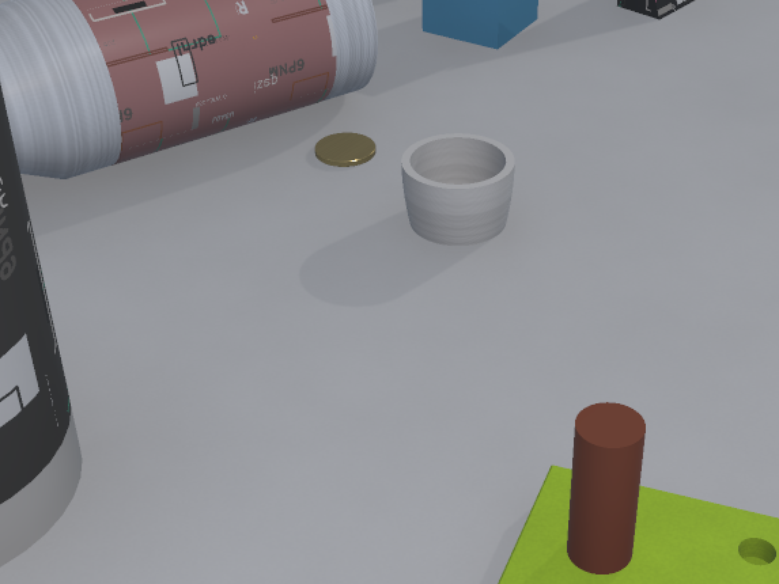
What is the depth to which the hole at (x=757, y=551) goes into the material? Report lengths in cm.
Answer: 0.5
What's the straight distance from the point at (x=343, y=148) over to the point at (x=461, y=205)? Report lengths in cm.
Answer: 6.5
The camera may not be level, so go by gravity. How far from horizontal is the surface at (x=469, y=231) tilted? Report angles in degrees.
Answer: 82
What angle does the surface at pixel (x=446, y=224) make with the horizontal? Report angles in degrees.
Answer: 83
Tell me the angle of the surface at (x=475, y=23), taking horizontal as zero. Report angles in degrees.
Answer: 90
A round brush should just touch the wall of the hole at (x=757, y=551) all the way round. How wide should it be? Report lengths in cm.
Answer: 0.8
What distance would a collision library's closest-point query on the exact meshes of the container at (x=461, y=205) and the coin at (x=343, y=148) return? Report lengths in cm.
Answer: 2.9
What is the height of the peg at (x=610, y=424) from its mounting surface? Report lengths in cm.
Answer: 3.3
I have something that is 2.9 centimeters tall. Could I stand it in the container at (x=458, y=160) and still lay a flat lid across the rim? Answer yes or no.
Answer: no
